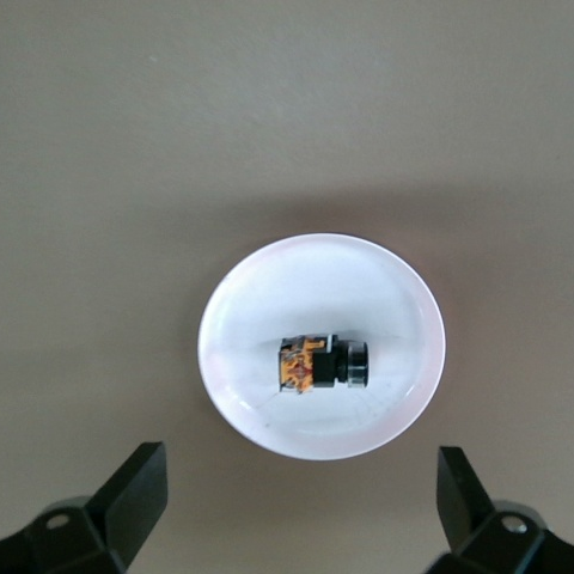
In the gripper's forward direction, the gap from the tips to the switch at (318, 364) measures 17.3cm.
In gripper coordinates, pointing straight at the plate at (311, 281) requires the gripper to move up.
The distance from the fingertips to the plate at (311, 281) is 19.5cm.
